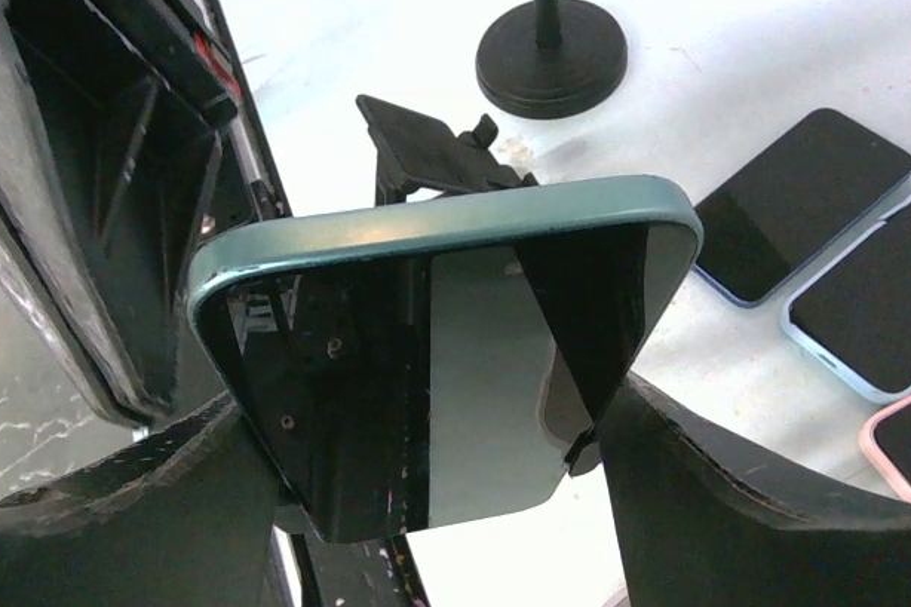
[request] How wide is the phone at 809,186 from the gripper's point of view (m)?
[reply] 0.07 meters
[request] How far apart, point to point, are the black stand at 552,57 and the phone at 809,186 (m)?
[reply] 0.20 meters
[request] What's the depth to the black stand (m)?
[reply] 0.47 meters
